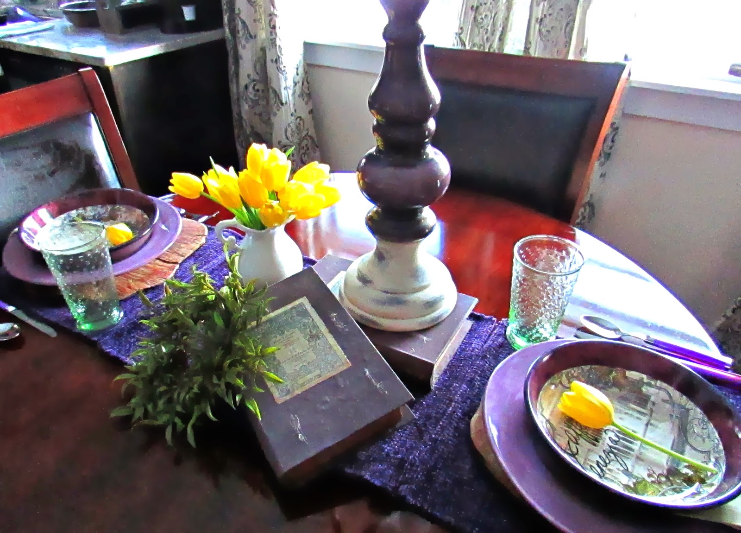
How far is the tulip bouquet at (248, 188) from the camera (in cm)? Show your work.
Opposite edges: (175, 172), (312, 217)
True span ~ 17.8 cm
Span in pixels = sqrt((312 - 175)**2 + (217 - 172)**2) = 144 px
Focal length ~ 520 px
Distance = focal length * true span / span in pixels = 520 * 17.8 / 144 = 64.3 cm
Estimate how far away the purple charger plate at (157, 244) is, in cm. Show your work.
Opposite edges: (3, 267), (182, 225)
True span ~ 29.3 cm
Span in pixels = sqrt((182 - 3)**2 + (267 - 225)**2) = 184 px
Distance = focal length * true span / span in pixels = 520 * 29.3 / 184 = 82.8 cm
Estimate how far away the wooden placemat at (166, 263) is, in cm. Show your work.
Opposite edges: (119, 297), (204, 224)
True span ~ 18.0 cm
Span in pixels = sqrt((204 - 119)**2 + (297 - 224)**2) = 112 px
Distance = focal length * true span / span in pixels = 520 * 18.0 / 112 = 83.6 cm
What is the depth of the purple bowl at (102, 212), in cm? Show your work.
Opposite edges: (28, 214), (152, 231)
True span ~ 22.1 cm
Span in pixels = sqrt((152 - 28)**2 + (231 - 214)**2) = 125 px
Distance = focal length * true span / span in pixels = 520 * 22.1 / 125 = 91.9 cm
